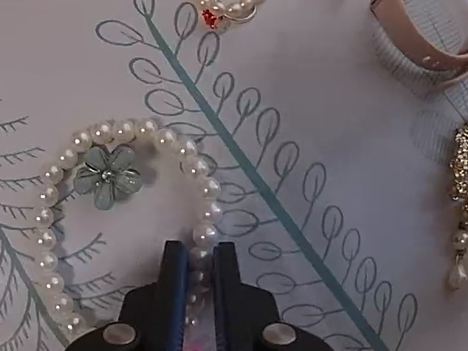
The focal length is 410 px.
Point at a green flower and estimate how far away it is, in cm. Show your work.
Location: (105, 175)
Opposite edges: (85, 155), (133, 193)
Span in the image = √((133 − 85)² + (193 − 155)²) = 61 px
Physical span ≈ 2.0 cm
Depth = focal length × physical span / span in the image = 410 × 2.0 / 61 = 13.4 cm
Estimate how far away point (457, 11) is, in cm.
15.7
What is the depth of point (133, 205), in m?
0.13
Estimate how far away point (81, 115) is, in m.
0.14
